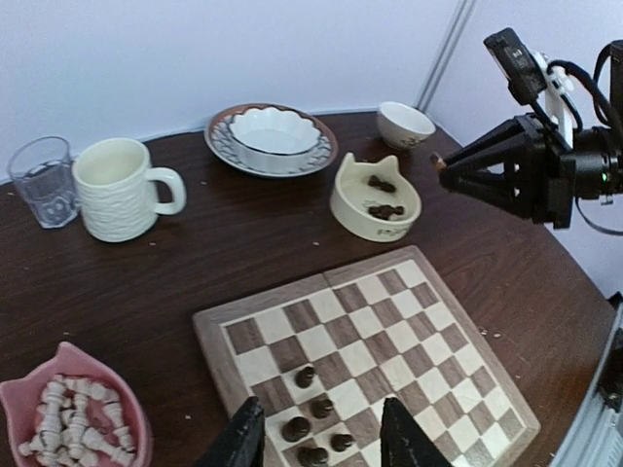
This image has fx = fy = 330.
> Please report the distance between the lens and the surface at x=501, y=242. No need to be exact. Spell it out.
fifty-two centimetres
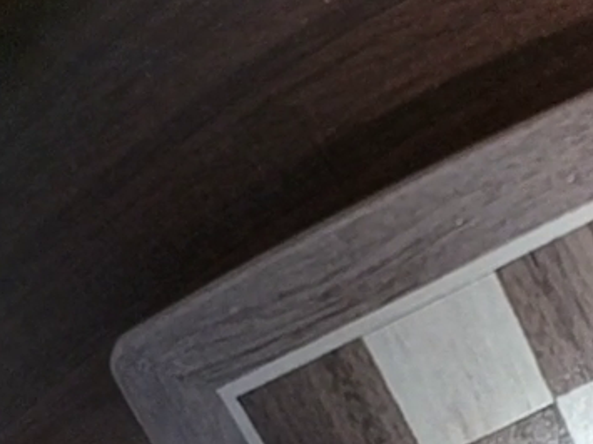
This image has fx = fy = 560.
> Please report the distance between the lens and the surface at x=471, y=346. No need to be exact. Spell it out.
eleven centimetres
